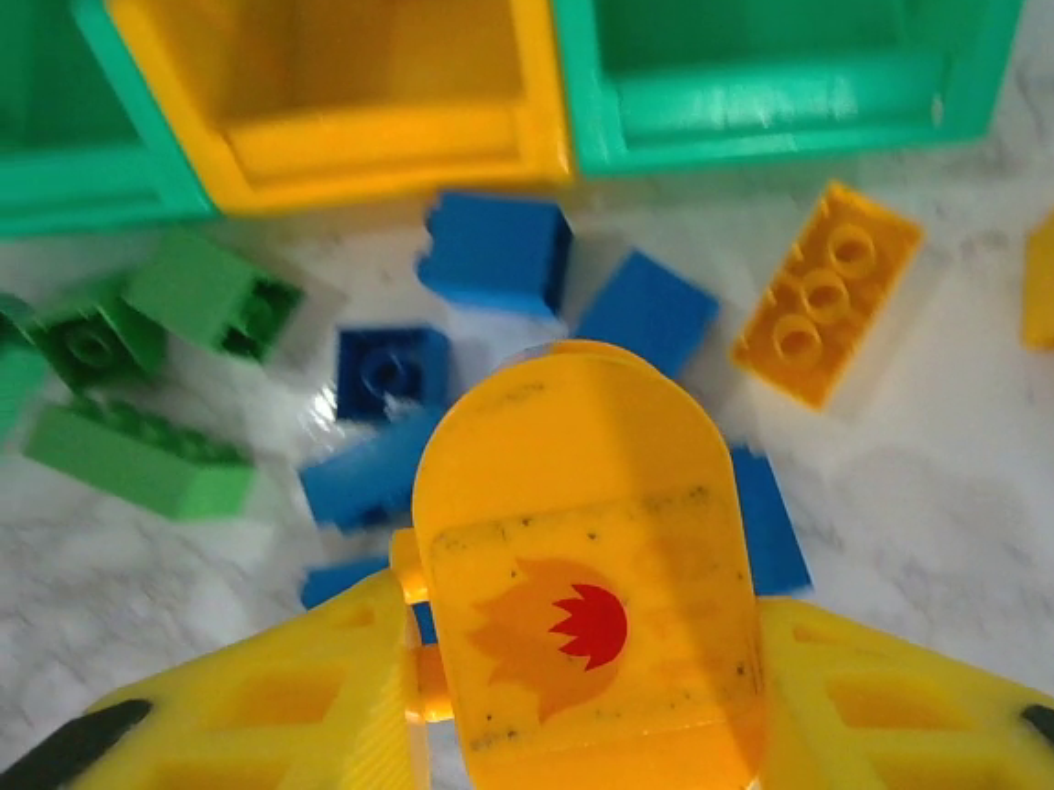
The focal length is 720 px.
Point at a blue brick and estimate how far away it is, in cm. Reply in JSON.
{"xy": [499, 253], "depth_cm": 22.0}
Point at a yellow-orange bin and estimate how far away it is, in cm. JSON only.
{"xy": [312, 83], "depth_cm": 27.0}
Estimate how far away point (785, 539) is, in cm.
19.5
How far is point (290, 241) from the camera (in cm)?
26.7
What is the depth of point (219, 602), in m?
0.25
